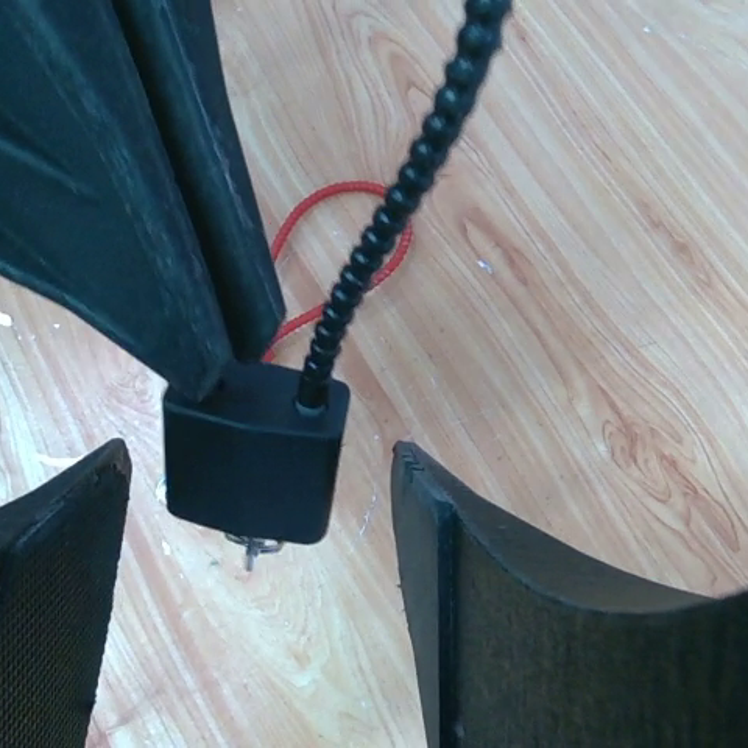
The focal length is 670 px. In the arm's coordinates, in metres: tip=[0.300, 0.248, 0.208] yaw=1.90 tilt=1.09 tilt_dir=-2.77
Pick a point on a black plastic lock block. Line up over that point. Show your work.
Black plastic lock block: at (253, 452)
Where the gripper would land: (263, 458)
Error right in the picture: about 0.002 m
Error up in the picture: about -0.002 m
Picture right, in the arm's axes = (cos(yaw), sin(yaw)) = (cos(1.90), sin(1.90)) = (-0.323, 0.946)
Picture up, in the arm's axes = (-sin(yaw), cos(yaw)) = (-0.946, -0.323)
Move = error right * picture right + error up * picture up = 0.002 * (-0.323, 0.946) + (-0.002) * (-0.946, -0.323) = (0.001, 0.003) m
New position = tip + move = (0.300, 0.248) + (0.001, 0.003) = (0.301, 0.251) m
Length of the move = sqrt(0.001^2 + 0.003^2) = 0.003 m
Lined up before moving (within 0.02 m)? 0.003 < 0.02, so yes
